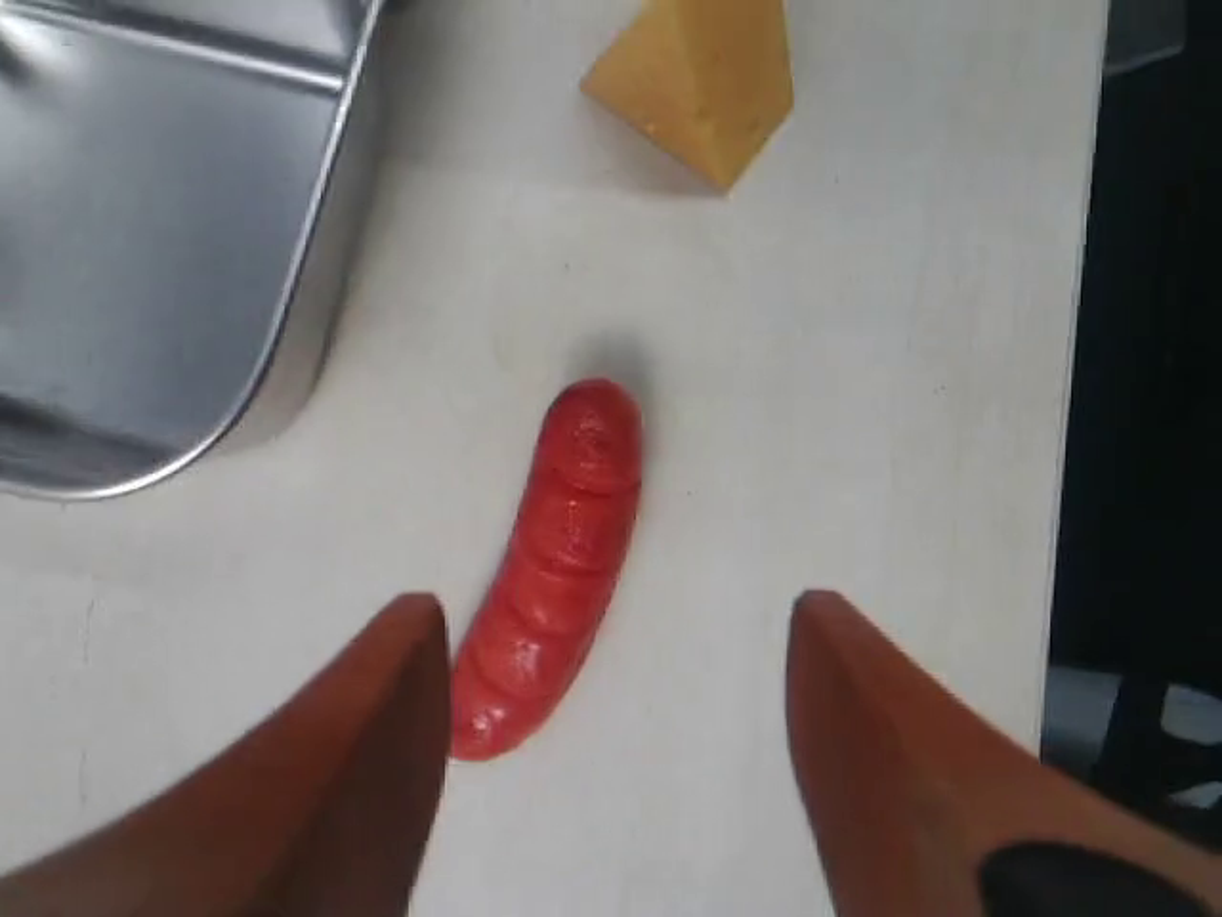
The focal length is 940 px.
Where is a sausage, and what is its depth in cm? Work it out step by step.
Pixel: (527, 640)
Endpoints: (484, 759), (622, 390)
Apparent size = sqrt((622 - 484)**2 + (759 - 390)**2) = 394 px
Physical size ~ 9.3 cm
Distance = focal length * physical size / apparent size = 940 * 9.3 / 394 = 22.2 cm
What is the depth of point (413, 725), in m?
0.10
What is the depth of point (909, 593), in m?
0.24
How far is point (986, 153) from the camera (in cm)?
25.6
